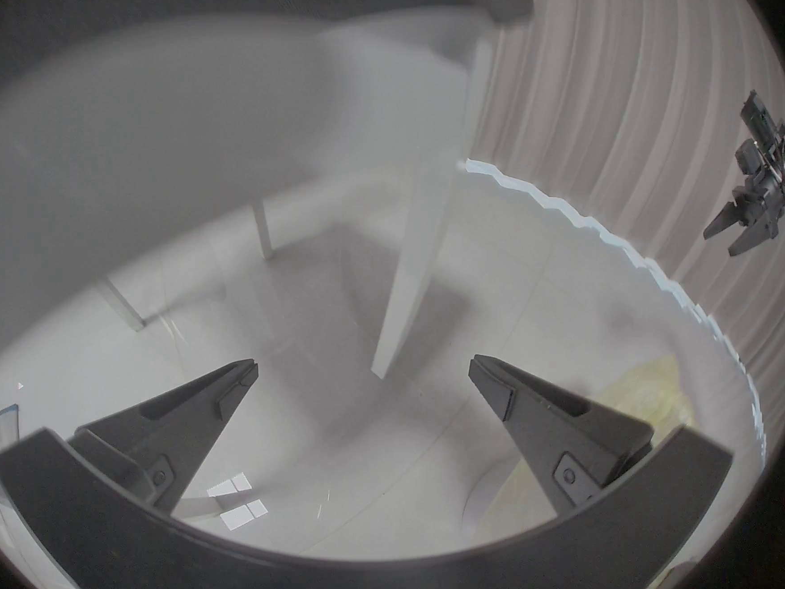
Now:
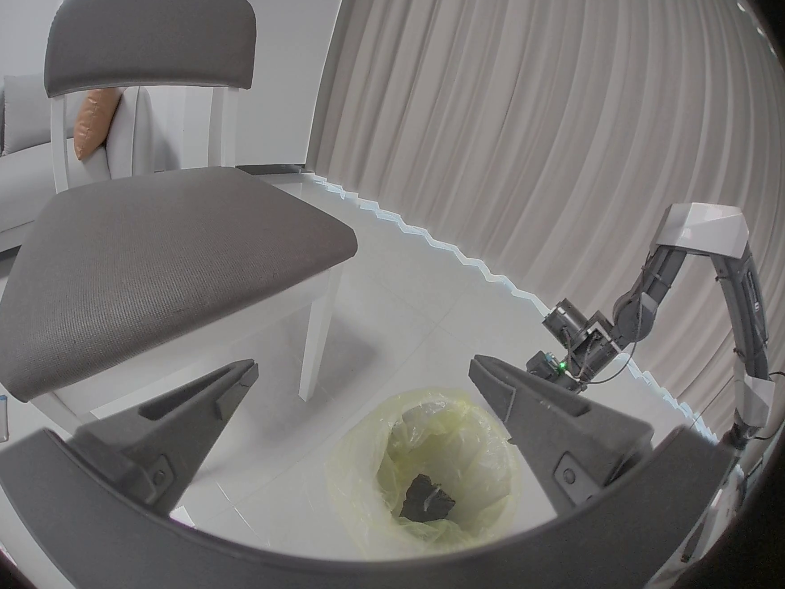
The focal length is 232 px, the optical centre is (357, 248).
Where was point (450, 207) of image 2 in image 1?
[526, 133]
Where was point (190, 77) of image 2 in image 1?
out of view
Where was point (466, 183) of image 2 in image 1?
[543, 104]
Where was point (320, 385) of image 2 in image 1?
[407, 363]
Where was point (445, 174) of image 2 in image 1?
[516, 96]
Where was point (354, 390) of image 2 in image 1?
[454, 368]
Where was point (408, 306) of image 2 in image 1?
[500, 249]
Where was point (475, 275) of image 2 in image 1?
[560, 215]
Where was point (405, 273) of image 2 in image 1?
[486, 210]
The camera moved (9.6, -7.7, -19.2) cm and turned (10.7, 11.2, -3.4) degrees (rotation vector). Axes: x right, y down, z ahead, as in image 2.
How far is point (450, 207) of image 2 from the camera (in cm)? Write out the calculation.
Match in image 1: (526, 133)
Lens distortion: too large to triangulate
Depth by eye: about 134.1 cm
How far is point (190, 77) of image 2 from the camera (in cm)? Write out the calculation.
Match in image 1: out of view, so can't triangulate
Depth by eye: about 28.8 cm
